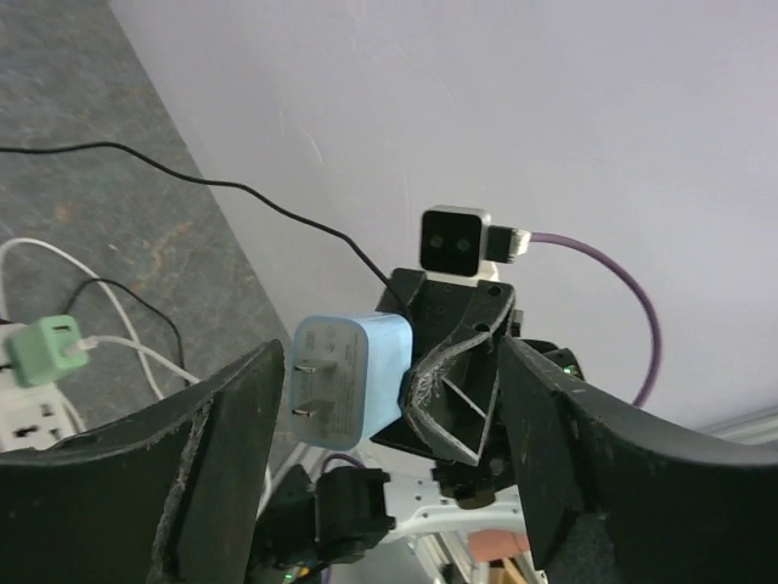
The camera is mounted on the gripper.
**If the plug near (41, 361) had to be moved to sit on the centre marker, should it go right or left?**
right

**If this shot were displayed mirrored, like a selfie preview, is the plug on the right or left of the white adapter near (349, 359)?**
right

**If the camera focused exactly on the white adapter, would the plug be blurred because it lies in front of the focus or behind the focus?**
behind the focus

